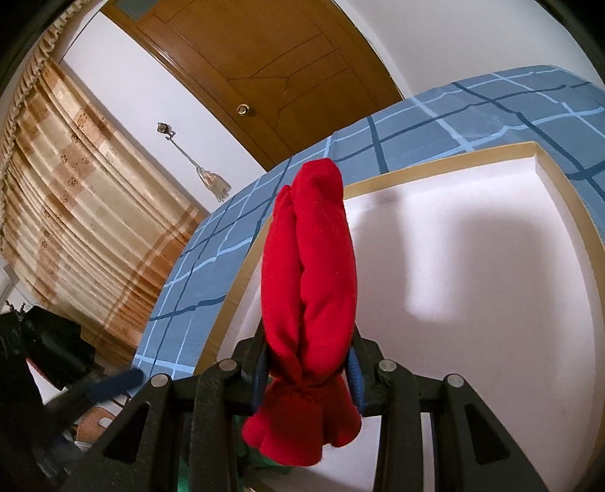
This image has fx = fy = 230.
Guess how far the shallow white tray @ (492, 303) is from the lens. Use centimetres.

Depth: 10.0 cm.

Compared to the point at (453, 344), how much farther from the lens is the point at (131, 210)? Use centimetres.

That's about 96.5 cm.

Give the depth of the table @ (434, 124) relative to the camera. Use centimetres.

Around 24.1 cm.

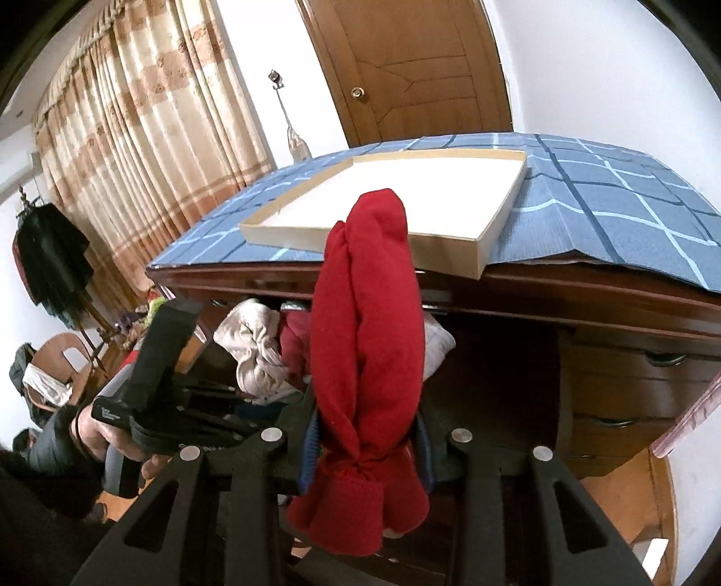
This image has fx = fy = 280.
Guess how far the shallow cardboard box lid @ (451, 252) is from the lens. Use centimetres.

Depth: 16.8 cm.

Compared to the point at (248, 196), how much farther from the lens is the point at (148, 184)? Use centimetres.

That's about 67.3 cm.

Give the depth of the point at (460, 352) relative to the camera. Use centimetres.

Around 30.7 cm.

